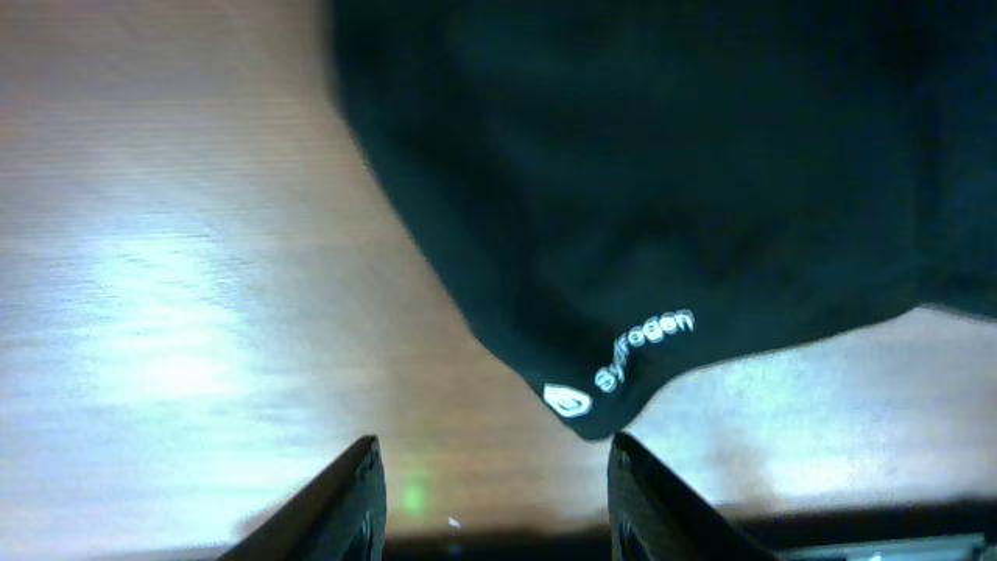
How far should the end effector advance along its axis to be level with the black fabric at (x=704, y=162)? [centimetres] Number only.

12.0

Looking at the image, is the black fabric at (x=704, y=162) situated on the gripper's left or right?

right

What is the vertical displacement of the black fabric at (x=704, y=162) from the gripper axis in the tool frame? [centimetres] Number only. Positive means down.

-2.9

